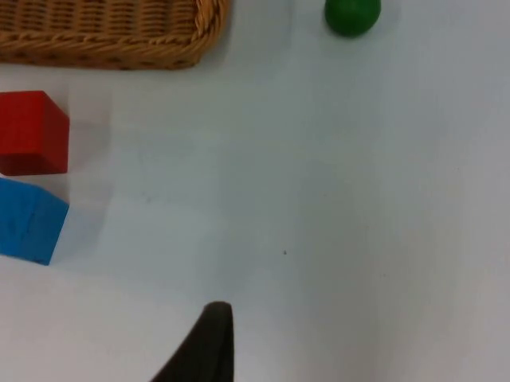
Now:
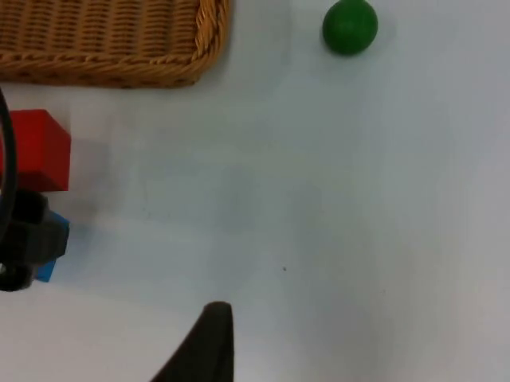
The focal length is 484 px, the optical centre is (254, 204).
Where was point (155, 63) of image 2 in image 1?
[155, 43]
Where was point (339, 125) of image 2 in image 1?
[340, 108]
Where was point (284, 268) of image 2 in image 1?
[284, 252]
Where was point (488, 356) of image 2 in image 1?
[488, 341]
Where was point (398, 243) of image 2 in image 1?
[399, 227]
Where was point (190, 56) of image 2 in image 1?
[189, 37]
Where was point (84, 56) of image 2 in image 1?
[82, 37]
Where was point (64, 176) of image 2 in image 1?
[63, 158]
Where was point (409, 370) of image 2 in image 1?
[408, 354]
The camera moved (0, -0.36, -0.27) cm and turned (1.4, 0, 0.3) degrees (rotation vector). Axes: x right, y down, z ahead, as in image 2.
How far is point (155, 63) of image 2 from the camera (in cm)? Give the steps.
In image 1: (155, 43)
Lens distortion: small
With the camera's turn undone = (155, 43) rotated by (-1.4, 0, -0.3) degrees = (155, 57)
Shift in y = 57 − 63 = -6 px, too small to triangulate
Depth by eye ≈ 34.6 cm
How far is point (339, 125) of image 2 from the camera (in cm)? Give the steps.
In image 1: (340, 108)
Lens distortion: small
With the camera's turn undone = (340, 108) rotated by (-1.4, 0, -0.3) degrees = (339, 120)
Shift in y = 120 − 125 = -5 px, too small to triangulate
Depth by eye ≈ 39.8 cm
